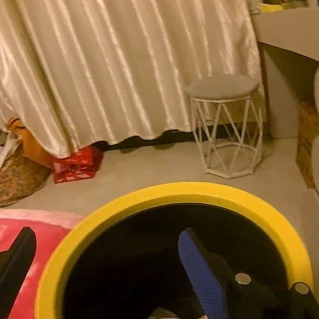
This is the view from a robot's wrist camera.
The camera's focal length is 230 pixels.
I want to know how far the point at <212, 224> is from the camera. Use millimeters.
282mm
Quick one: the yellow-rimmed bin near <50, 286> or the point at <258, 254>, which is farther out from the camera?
the point at <258, 254>
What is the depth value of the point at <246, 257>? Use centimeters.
25.4cm
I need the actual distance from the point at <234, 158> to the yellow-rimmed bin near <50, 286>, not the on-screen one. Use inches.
38.5in
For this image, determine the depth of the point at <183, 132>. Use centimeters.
145.2cm
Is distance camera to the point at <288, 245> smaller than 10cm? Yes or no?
no
